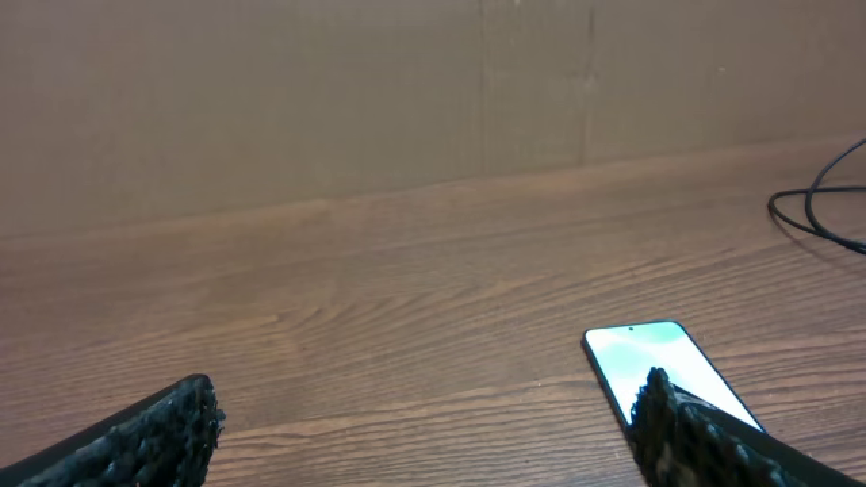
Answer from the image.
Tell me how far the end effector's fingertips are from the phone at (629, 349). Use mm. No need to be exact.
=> 264
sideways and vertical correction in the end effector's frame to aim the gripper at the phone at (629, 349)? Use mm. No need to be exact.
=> 141 to the right and 134 down
